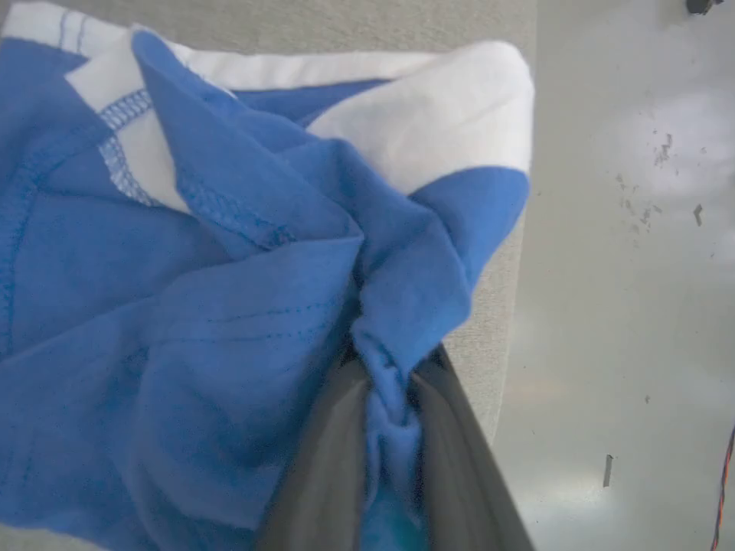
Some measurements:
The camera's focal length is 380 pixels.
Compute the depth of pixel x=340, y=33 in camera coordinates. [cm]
About 17.3 centimetres
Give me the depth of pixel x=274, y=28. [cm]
About 15.9 centimetres
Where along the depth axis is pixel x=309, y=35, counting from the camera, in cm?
About 16.7 centimetres
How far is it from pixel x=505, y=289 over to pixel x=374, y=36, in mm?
About 174 millimetres
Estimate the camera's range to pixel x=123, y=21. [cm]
About 13.5 centimetres
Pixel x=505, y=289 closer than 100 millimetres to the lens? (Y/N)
N
